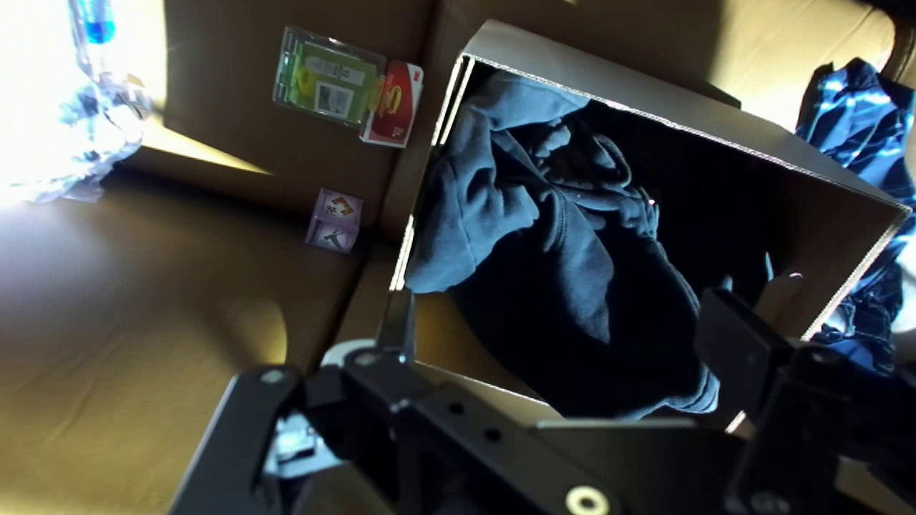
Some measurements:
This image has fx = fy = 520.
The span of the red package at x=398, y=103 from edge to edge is 5 cm.
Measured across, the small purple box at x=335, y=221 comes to 7 cm.
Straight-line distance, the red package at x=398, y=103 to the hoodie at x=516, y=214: 32 cm.
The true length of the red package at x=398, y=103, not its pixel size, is 11 cm.
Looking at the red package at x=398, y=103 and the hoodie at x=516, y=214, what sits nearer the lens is the hoodie.
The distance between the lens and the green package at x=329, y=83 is 66 cm.
